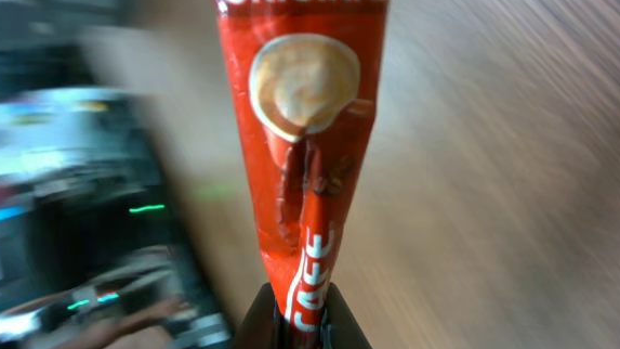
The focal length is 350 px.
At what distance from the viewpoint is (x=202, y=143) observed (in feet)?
1.03

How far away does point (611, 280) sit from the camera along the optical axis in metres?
0.11

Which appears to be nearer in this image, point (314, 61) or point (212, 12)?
point (314, 61)

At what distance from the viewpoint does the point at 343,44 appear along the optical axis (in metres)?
0.05

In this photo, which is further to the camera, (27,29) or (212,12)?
(27,29)

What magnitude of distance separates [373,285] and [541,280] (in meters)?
0.09

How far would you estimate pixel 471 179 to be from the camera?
0.461 feet

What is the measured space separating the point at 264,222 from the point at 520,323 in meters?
0.13

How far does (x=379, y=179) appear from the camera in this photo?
0.574 feet

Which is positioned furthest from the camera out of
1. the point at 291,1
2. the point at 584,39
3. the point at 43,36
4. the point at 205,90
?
the point at 43,36

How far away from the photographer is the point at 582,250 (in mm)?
118

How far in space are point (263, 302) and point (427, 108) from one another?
107mm

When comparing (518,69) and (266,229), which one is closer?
(266,229)

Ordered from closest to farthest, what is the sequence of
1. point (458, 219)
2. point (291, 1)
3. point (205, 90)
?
point (291, 1)
point (458, 219)
point (205, 90)

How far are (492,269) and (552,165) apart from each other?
1.89 inches

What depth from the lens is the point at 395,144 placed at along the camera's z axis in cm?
16.3

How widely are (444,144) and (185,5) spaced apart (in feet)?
0.80

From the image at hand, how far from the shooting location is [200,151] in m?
0.32

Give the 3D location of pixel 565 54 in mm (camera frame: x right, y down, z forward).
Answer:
(79, -37, 110)

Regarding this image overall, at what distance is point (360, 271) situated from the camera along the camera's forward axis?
20.0 cm

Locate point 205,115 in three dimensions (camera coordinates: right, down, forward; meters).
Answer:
(-0.091, -0.051, 0.301)

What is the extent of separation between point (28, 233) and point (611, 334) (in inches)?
15.34

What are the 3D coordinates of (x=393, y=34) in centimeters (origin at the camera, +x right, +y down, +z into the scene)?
(3.6, -6.0, 15.1)
